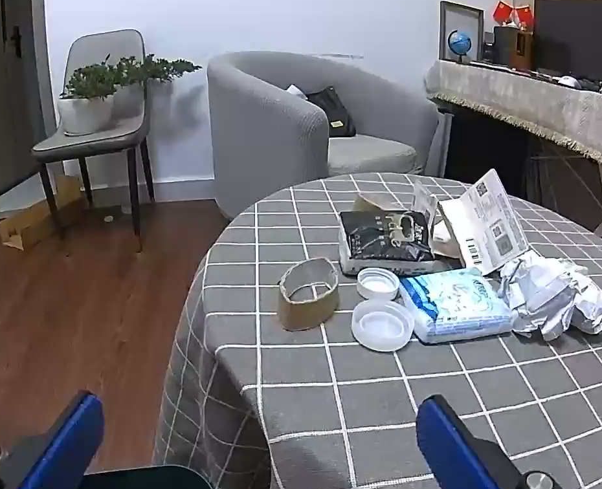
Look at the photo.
Can you tell how far pixel (582, 253) is from the camera? [cm] Just the number.
37.1
Estimate how far pixel (442, 319) lies from pixel (421, 151) in the physical scene. [cm] Just the number.
125.8
How far away from the viewer does pixel (167, 167) sit? [cm] Just the number.
172.4
How far away does pixel (275, 483) sit from the point where this was shot? [cm] Just the number.
17.4
